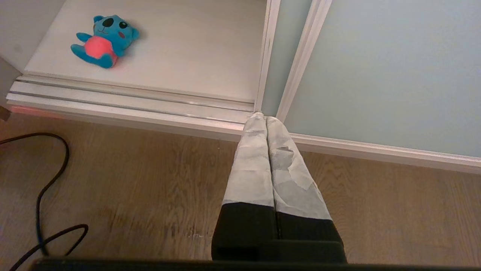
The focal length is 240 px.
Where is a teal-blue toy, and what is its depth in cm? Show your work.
Position in the image: (106, 45)
Edges: (86, 61), (121, 18)
Size in the image = √((121 - 86)² + (61 - 18)²) = 55 px
True size ≈ 16.7 cm
Distance from the camera = focal length · true size / size in the image = 240 · 16.7 / 55 = 72.9 cm
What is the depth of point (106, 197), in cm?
68.4
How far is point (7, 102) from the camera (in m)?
0.722
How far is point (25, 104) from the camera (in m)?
0.723
